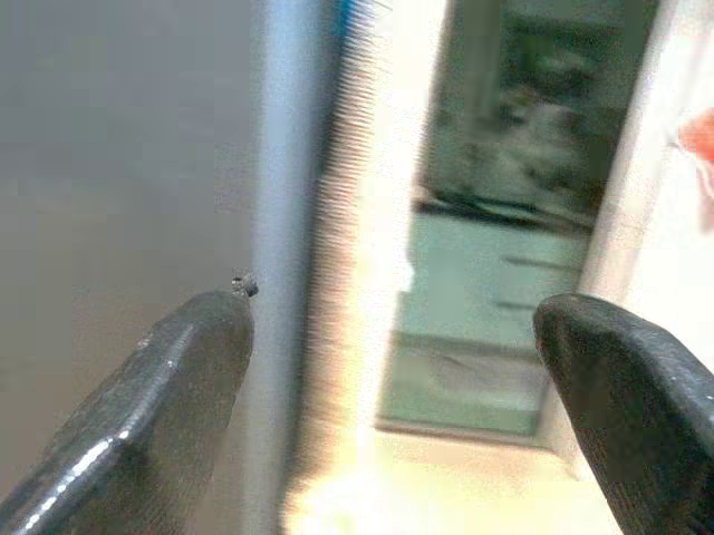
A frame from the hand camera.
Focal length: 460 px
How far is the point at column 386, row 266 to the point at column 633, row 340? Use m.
about 0.096 m

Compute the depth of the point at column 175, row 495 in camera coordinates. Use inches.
about 2.6 in

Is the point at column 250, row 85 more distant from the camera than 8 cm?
yes

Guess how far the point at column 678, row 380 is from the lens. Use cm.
about 6.2 cm

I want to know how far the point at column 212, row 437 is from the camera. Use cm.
about 7.6 cm

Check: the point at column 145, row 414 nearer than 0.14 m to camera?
yes

